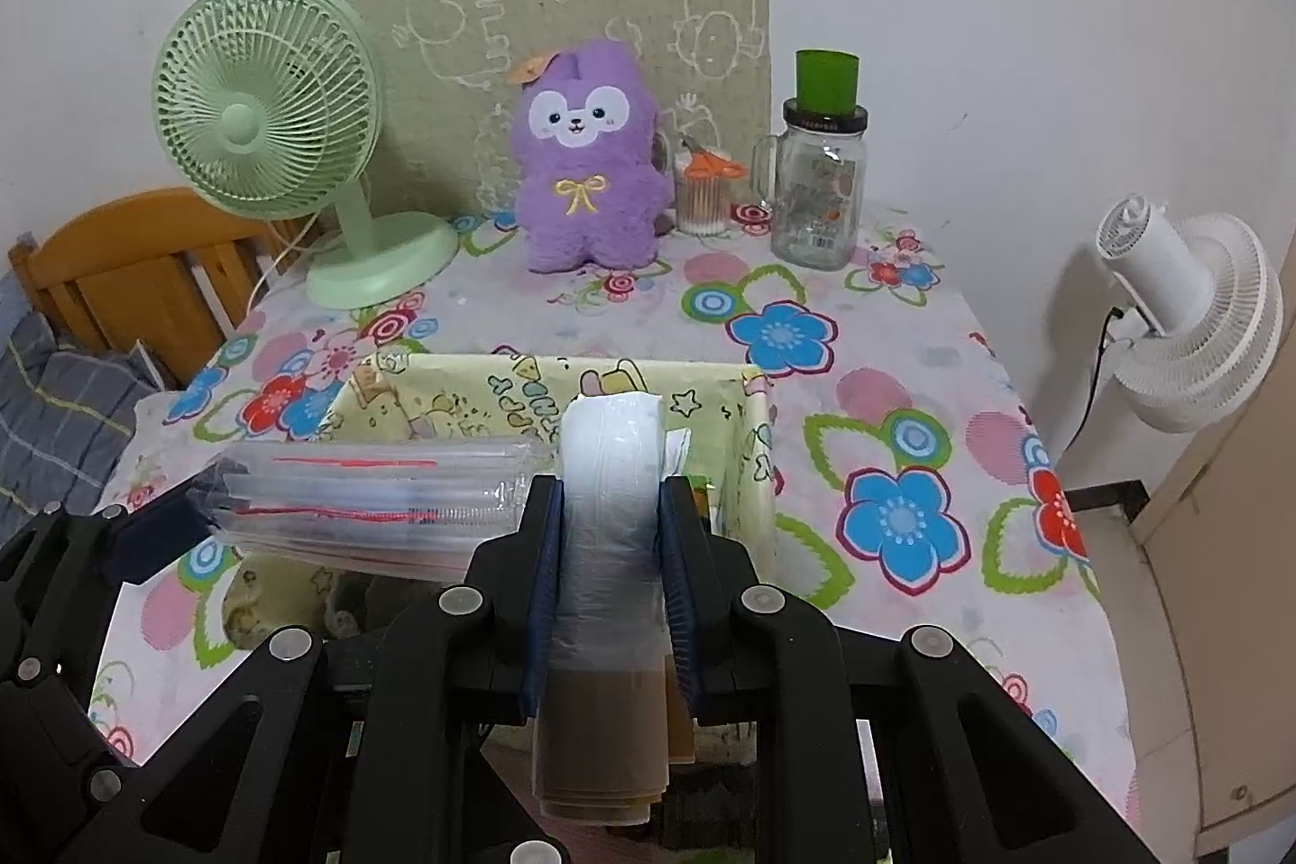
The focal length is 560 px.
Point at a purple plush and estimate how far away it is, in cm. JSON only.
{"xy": [593, 194], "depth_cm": 46.0}
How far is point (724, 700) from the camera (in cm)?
6.4
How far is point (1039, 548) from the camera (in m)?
0.234
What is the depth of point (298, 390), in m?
0.408
